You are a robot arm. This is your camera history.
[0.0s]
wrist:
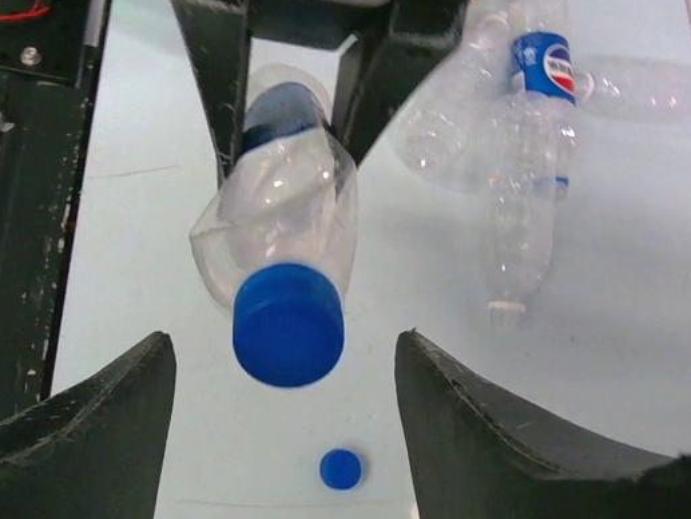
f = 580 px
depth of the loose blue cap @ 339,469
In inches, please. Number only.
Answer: 17.1
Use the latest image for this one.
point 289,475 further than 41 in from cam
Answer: No.
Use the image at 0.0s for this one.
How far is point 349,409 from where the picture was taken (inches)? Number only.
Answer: 18.1
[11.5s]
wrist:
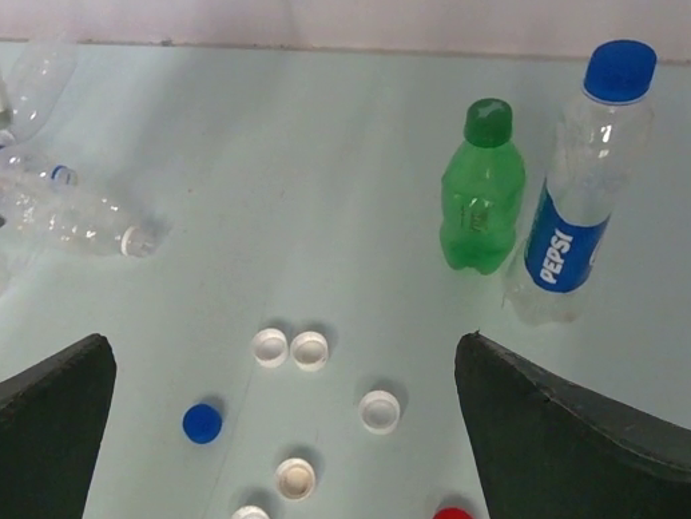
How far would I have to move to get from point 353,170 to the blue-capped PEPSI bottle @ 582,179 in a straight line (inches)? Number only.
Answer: 11.5
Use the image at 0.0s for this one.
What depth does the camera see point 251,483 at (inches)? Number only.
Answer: 16.3
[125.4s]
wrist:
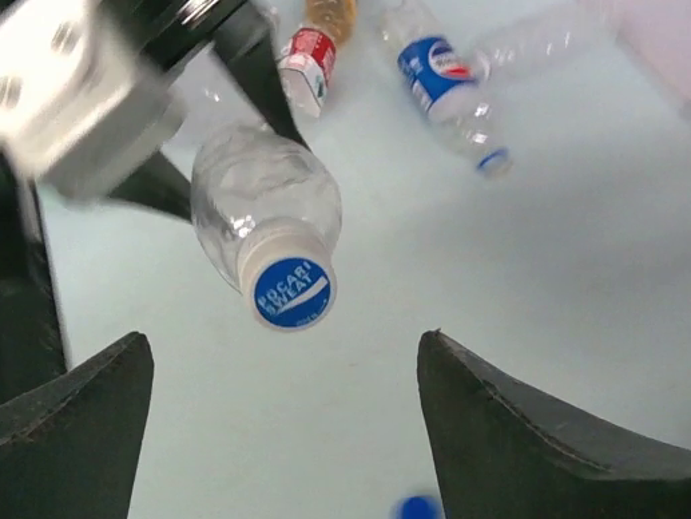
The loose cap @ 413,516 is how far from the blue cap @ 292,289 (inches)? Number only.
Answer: 12.0
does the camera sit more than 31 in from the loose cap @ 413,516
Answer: No.
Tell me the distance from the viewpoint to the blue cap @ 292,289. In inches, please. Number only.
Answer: 7.0
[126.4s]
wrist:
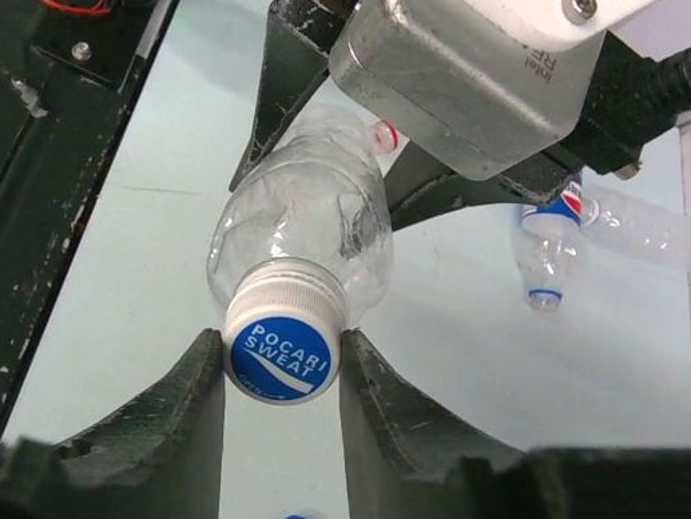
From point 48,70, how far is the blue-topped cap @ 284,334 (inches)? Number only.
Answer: 15.3
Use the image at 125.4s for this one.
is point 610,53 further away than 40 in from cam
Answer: No.
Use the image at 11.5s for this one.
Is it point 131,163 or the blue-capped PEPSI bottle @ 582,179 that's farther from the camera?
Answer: point 131,163
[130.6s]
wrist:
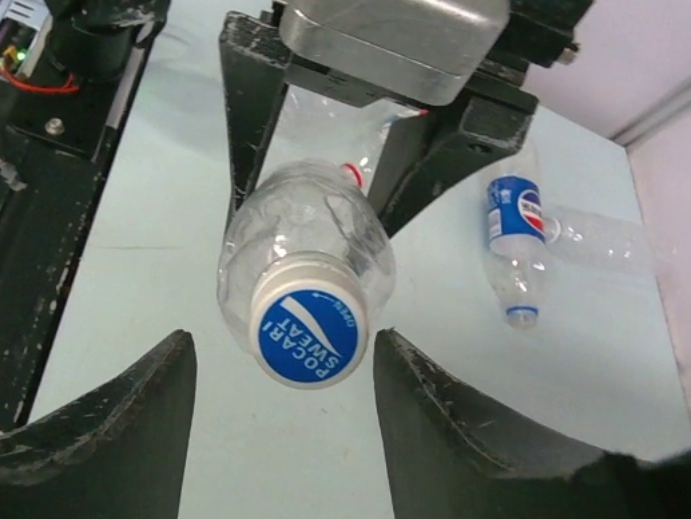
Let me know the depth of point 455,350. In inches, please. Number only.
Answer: 22.8
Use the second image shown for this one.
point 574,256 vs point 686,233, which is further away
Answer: point 686,233
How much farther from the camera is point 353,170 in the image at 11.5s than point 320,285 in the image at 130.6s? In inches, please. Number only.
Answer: 18.3
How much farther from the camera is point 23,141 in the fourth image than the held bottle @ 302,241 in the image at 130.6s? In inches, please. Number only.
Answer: 9.1
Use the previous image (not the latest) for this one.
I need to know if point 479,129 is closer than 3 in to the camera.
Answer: No.
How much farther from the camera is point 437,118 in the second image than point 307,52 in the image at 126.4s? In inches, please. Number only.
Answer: 18.4
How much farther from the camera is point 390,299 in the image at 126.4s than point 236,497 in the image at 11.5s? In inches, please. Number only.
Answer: 4.2
